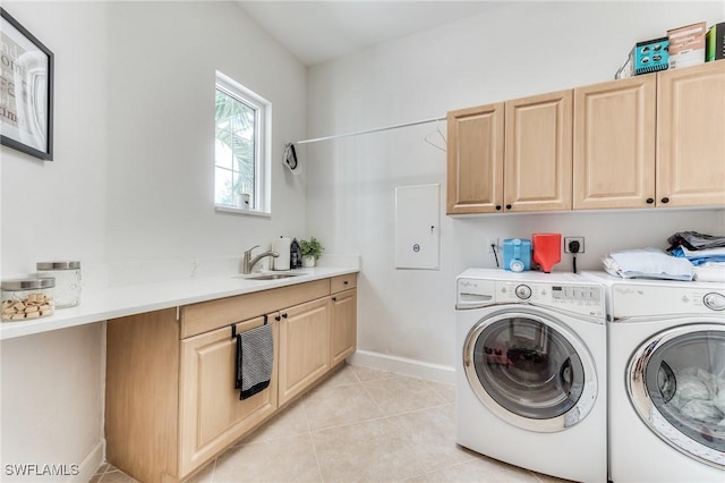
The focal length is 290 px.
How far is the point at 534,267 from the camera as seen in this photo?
6.58ft

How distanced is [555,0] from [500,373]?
2.58m

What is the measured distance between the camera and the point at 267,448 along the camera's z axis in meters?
1.58

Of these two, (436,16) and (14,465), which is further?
(436,16)

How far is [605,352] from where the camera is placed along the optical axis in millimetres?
1341

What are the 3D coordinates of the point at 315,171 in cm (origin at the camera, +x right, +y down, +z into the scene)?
(-48, -72, 300)

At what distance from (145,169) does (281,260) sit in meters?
1.14

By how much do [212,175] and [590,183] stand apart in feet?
7.93

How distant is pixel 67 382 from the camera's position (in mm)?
1263

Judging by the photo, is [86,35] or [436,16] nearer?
[86,35]

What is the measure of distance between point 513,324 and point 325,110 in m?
2.58

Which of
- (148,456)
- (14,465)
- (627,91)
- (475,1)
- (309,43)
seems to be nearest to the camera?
(14,465)

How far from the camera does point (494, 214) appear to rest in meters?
2.11

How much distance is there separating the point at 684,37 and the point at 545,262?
140 cm

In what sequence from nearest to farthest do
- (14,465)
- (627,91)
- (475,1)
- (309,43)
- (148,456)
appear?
1. (14,465)
2. (148,456)
3. (627,91)
4. (475,1)
5. (309,43)

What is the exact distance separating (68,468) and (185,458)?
0.49m

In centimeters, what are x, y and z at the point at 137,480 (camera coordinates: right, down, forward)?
(-104, 111, 135)

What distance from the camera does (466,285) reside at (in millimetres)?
1597

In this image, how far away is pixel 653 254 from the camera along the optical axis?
1471 millimetres

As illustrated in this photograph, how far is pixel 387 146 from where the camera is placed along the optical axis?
2.65 metres

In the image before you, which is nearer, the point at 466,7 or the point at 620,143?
the point at 620,143

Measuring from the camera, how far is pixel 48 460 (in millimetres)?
1166

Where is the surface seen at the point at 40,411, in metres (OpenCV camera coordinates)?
(-1.27, 0.67, 1.15)
